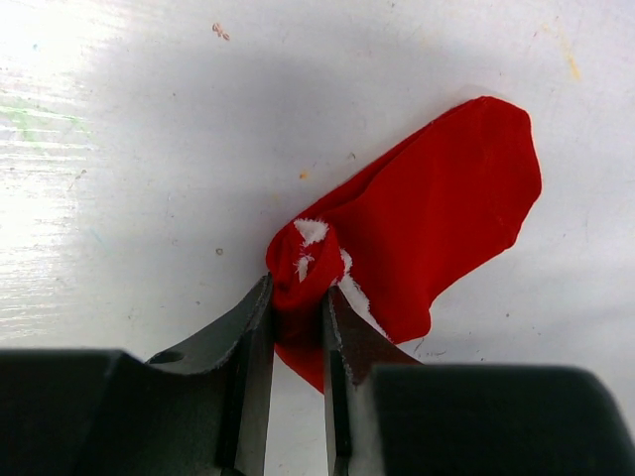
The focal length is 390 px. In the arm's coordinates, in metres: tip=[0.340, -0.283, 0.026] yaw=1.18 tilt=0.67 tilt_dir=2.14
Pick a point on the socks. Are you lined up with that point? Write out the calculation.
Socks: pixel (446, 208)
Spot straight below the gripper: (300, 286)
Offset right in the image ≈ 0.073 m
Offset up in the image ≈ 0.022 m
Image right, in the arm's axes = (cos(yaw), sin(yaw)) = (cos(1.18), sin(1.18)) = (0.381, 0.925)
Image up, in the arm's axes = (-sin(yaw), cos(yaw)) = (-0.925, 0.381)
Move = offset right × image right + offset up × image up = 0.073 × (0.381, 0.925) + 0.022 × (-0.925, 0.381) = (0.007, 0.076) m
Target = tip + move = (0.340, -0.283) + (0.007, 0.076) = (0.347, -0.207) m
Distance to move = √(0.007² + 0.076²) = 0.076 m
Lined up (within 0.02 m)? 0.076 ≥ 0.02, so no
